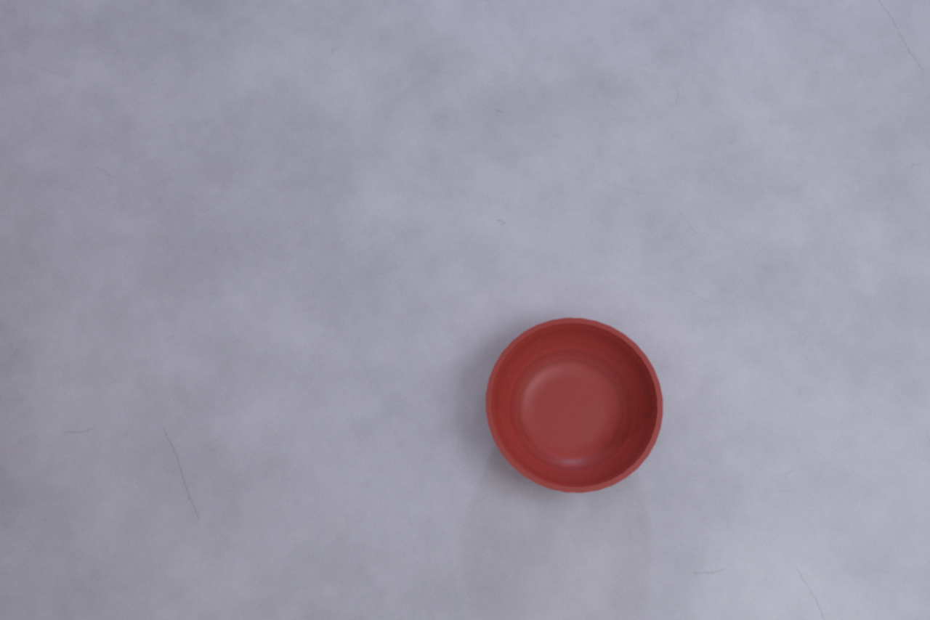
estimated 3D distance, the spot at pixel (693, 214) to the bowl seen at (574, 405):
13 cm
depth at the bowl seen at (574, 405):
60 cm
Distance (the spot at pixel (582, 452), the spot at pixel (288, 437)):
16 cm
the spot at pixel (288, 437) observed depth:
60 cm
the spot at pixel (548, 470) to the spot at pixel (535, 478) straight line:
2 cm
